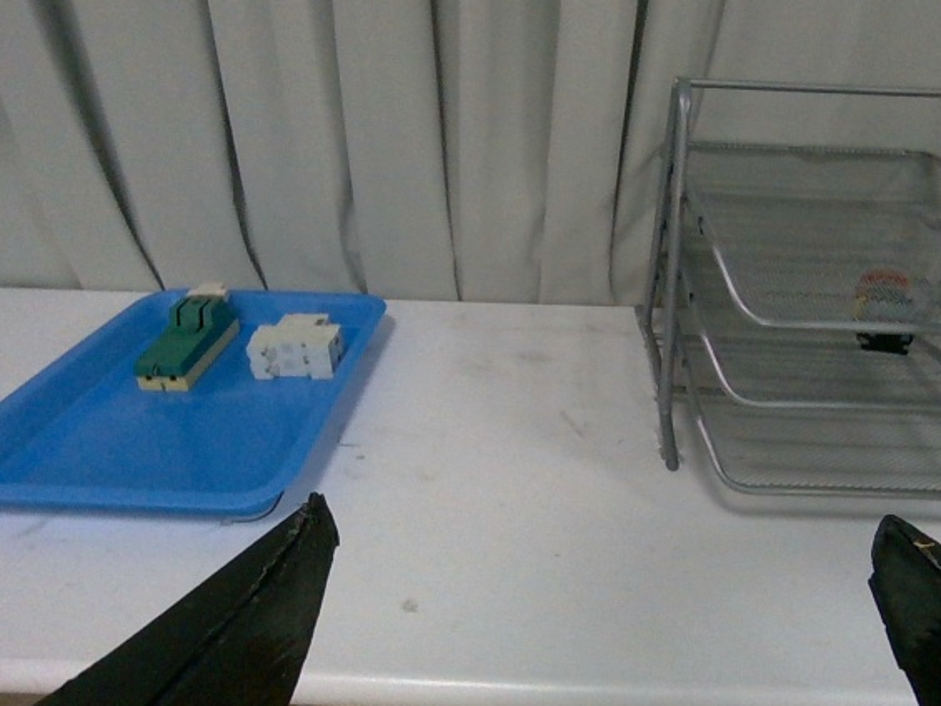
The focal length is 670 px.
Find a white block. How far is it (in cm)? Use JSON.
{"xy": [295, 347], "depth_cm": 60.1}
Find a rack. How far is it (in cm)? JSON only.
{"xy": [675, 293], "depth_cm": 52.9}
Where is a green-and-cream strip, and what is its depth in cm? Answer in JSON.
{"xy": [184, 340], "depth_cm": 62.2}
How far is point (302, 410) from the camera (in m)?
0.572
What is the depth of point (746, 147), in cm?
63.9
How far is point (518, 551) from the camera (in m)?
0.440
